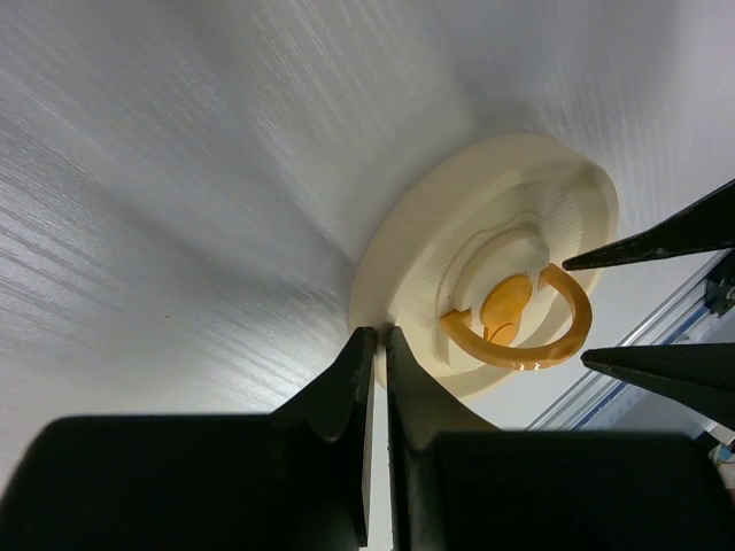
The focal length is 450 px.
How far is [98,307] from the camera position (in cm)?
11.0

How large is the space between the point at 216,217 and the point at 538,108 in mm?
107

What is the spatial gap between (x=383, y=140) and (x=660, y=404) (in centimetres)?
46.2

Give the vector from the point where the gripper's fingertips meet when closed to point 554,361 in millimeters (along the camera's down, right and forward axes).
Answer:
(10, 62, 6)

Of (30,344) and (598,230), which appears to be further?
(598,230)

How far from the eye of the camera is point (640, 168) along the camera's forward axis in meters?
0.198

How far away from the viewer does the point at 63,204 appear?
0.094 m

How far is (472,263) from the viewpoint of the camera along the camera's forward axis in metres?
0.154

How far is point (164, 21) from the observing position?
0.084 meters

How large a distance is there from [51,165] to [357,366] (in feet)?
0.248

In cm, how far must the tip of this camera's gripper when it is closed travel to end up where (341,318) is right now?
1.5

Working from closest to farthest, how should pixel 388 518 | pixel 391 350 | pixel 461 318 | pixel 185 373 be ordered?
pixel 388 518 < pixel 391 350 < pixel 185 373 < pixel 461 318

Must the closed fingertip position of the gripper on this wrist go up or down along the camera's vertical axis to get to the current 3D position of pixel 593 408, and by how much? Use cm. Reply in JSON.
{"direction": "down", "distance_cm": 8.8}

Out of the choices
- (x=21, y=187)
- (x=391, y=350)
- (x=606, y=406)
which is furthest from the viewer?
(x=606, y=406)

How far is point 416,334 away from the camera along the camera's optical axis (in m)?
0.164

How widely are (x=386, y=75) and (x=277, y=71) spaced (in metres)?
0.029

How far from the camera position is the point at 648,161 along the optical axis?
198 millimetres

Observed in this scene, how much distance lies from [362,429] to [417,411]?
15 mm

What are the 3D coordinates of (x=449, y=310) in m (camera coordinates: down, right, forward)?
(0.013, 0.028, 0.166)

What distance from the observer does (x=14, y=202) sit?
89 millimetres

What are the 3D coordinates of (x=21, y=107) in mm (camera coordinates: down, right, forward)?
(-31, -64, 81)

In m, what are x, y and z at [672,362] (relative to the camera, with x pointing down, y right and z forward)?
(0.027, 0.094, 0.140)

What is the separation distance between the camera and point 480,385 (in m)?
0.202

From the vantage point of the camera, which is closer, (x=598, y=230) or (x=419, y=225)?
(x=419, y=225)

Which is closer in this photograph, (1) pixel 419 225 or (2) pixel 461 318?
(1) pixel 419 225

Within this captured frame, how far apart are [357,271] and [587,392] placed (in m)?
0.266

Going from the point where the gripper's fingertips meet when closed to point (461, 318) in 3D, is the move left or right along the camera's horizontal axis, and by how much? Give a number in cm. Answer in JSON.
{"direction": "right", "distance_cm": 3.1}
